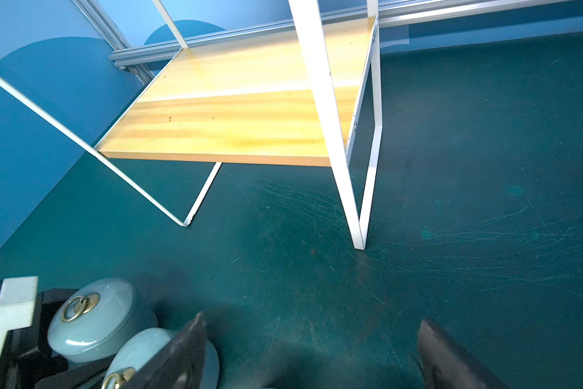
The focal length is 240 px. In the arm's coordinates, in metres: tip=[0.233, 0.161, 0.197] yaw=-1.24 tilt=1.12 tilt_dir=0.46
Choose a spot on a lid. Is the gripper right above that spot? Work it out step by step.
Lid: pixel (77, 333)
Where the gripper would land: (355, 374)
Error right in the image ≈ -0.264 m
Error up in the image ≈ 0.028 m
Image right, in the arm's axes = (cos(yaw), sin(yaw)) = (cos(-1.24), sin(-1.24)) = (0.325, -0.946)
Image up, in the arm's axes = (-sin(yaw), cos(yaw)) = (0.946, 0.325)
Move = error right × image right + error up × image up = -0.264 × (0.325, -0.946) + 0.028 × (0.946, 0.325) = (-0.059, 0.259) m
Goal = tip + move = (0.233, 0.161) + (-0.059, 0.259) = (0.174, 0.420) m
Distance to move = √((-0.059)² + 0.259²) = 0.266 m
Lined up (within 0.02 m)? 0.266 ≥ 0.02, so no
